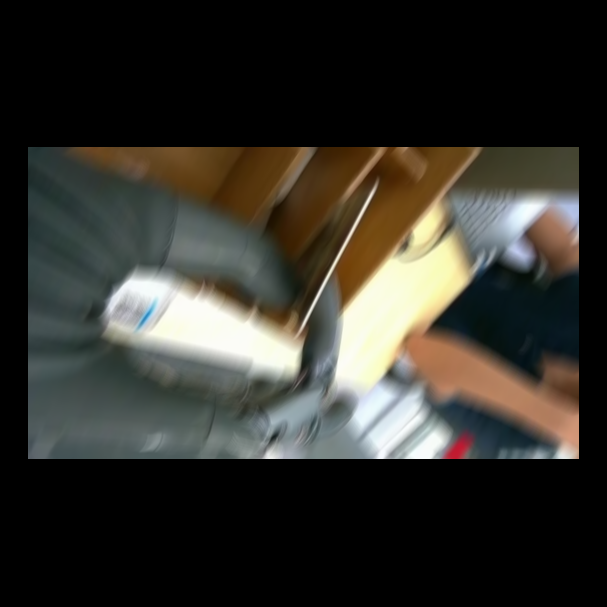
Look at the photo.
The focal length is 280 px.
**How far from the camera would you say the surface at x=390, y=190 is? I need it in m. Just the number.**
0.159

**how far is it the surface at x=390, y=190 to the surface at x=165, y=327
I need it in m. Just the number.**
0.215

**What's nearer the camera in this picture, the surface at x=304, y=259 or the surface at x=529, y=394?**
surface at x=304, y=259

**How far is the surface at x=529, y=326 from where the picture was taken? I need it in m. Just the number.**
0.584

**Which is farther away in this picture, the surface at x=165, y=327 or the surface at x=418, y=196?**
surface at x=165, y=327

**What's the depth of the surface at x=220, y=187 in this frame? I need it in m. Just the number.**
0.178

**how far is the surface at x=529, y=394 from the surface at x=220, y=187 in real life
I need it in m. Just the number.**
0.506

